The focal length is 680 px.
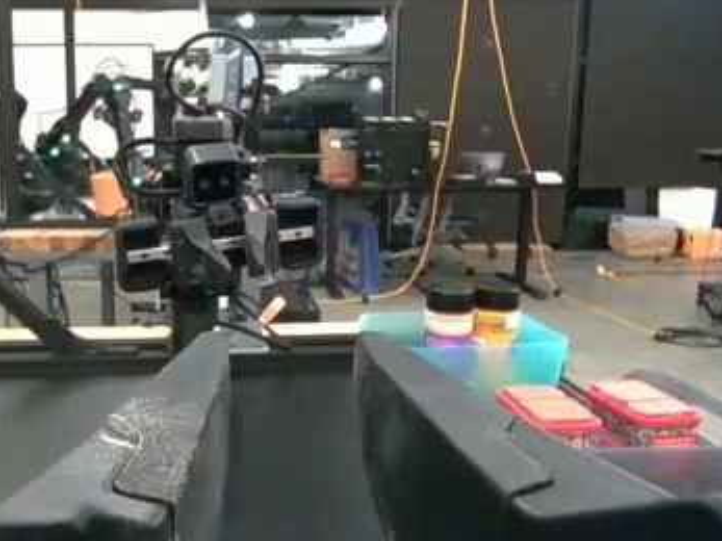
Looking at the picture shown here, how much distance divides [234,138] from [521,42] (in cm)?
433.3

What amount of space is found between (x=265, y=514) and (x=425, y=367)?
1.391 ft

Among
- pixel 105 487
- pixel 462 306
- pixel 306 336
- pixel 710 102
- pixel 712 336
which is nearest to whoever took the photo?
pixel 105 487

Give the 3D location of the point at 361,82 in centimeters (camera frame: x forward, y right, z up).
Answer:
(441.3, -1.2, 121.2)

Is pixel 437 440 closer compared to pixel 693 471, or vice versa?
pixel 437 440

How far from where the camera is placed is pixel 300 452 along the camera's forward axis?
57.9cm

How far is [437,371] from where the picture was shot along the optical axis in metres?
0.093

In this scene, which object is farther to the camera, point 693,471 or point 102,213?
point 102,213

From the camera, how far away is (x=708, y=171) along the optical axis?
5065 millimetres

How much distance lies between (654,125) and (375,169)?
2.072 meters

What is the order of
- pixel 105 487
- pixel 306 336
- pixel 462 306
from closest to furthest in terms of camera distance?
pixel 105 487 → pixel 462 306 → pixel 306 336

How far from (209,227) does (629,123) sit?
4794 millimetres

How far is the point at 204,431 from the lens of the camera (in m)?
0.073

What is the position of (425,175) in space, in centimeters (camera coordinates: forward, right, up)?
(418.1, 36.7, 56.8)

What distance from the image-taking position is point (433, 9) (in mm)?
4429

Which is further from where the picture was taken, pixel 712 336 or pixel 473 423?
pixel 712 336

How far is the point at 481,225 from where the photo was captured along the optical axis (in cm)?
484.8

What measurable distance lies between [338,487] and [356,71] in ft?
13.548

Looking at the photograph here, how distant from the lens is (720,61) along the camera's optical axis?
193.25 inches

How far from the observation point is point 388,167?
4.085 metres

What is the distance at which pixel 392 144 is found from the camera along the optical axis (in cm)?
406.6

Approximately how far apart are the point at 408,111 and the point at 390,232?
803 mm

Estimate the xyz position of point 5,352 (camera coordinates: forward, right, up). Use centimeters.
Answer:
(72.2, -40.5, -9.5)
